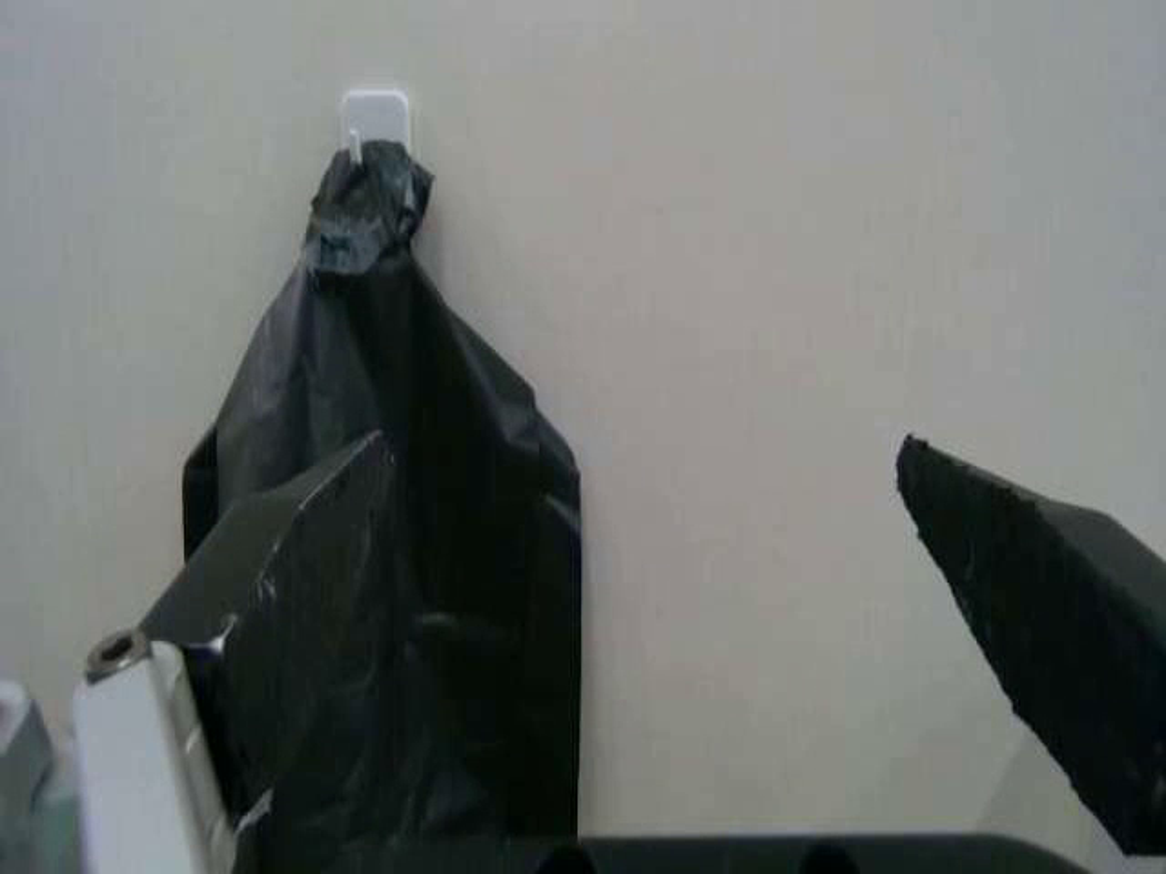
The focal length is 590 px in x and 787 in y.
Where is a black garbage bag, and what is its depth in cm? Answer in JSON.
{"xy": [456, 745], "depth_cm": 44.3}
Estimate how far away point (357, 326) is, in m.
0.381
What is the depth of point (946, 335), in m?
0.396
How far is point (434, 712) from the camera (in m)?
0.442
